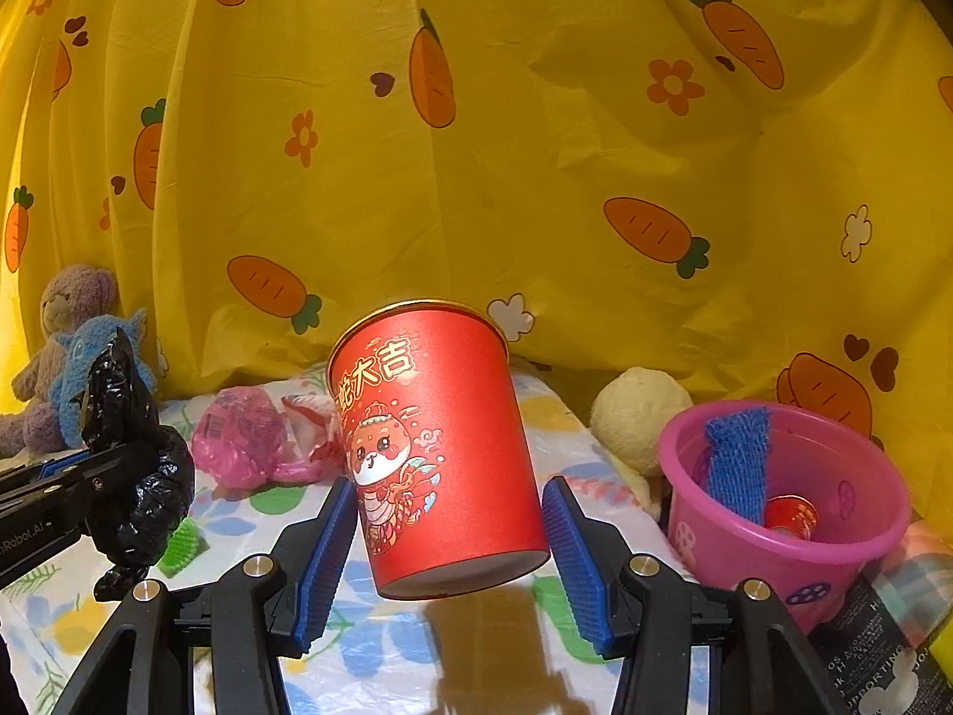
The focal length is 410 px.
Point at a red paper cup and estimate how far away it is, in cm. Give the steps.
Pixel: (420, 385)
Endpoints: (348, 466), (522, 429)
Size in pixels = √((522 − 348)² + (466 − 429)²) = 178 px
Real size ≈ 5.1 cm
Distance from the camera = focal length × real size / size in pixels = 410 × 5.1 / 178 = 11.7 cm
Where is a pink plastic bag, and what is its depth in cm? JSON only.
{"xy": [249, 445], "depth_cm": 34.6}
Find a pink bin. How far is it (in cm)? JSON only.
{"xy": [738, 548], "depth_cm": 18.7}
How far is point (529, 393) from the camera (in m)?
0.49
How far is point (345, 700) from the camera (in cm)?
17.1
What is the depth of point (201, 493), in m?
0.35
